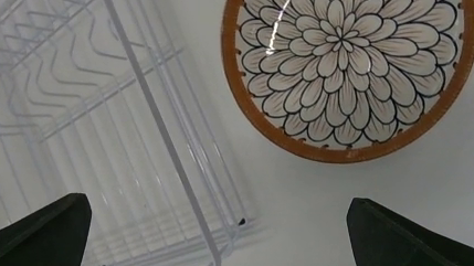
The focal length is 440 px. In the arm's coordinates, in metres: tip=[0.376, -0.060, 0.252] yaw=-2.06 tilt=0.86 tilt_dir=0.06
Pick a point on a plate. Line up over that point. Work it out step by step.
Plate: at (351, 17)
Where the gripper would land: (370, 130)
Error right in the picture ~ -0.021 m
Error up in the picture ~ 0.093 m
Picture right, in the arm's axes = (cos(yaw), sin(yaw)) = (cos(-2.06), sin(-2.06)) = (-0.470, -0.883)
Picture up, in the arm's axes = (-sin(yaw), cos(yaw)) = (0.883, -0.470)
Move = error right * picture right + error up * picture up = -0.021 * (-0.470, -0.883) + 0.093 * (0.883, -0.470) = (0.092, -0.025) m
New position = tip + move = (0.376, -0.060) + (0.092, -0.025) = (0.468, -0.085) m
Distance to move = sqrt(0.092**2 + (-0.025)**2) = 0.095 m
Lined up before the move (within 0.02 m)? 0.095 >= 0.02, so no
